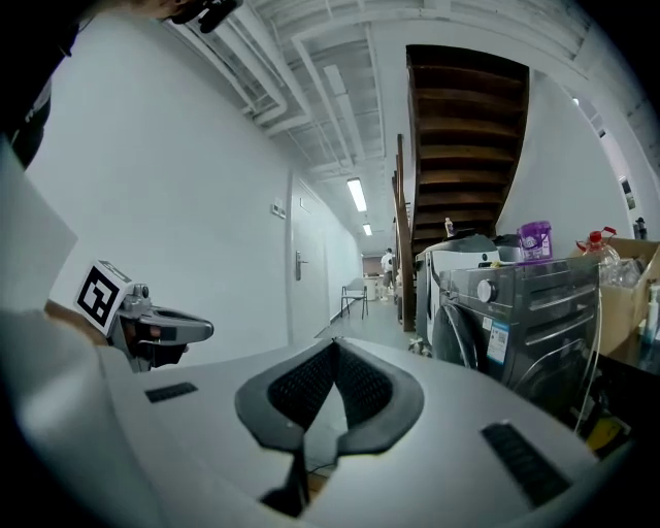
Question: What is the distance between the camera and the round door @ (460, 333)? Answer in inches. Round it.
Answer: roughly 16 in

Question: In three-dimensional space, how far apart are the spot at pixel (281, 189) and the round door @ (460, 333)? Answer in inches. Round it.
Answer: roughly 70 in

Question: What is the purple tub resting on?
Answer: The purple tub is on top of a grey front-loading machine that looks like a washer.

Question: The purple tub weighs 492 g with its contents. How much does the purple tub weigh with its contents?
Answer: The purple tub weighs 492 g with its contents.

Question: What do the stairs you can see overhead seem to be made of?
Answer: Dark brown wood.

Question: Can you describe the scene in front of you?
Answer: I'm looking down a long white corridor with exposed pipes and strip lights on the ceiling, and a chair and a person further along. On the left are a closed door and another handheld gripper with a black and white marker cube, while on the right are household machines, a cardboard box of items and a flight of stairs above. Black gripper jaws are open in the foreground.

